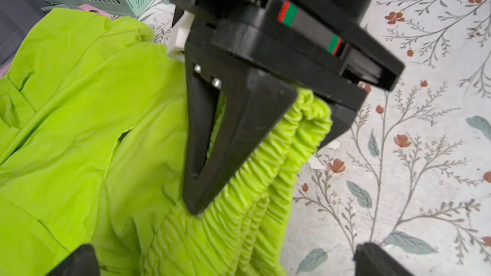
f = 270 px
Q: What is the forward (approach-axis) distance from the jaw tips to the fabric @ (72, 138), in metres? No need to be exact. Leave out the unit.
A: 0.18
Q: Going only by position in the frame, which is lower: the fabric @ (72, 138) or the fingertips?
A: the fingertips
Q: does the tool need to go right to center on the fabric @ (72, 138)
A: no
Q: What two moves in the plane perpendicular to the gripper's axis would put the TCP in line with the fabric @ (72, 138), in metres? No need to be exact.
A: 0.17 left, 0.07 down
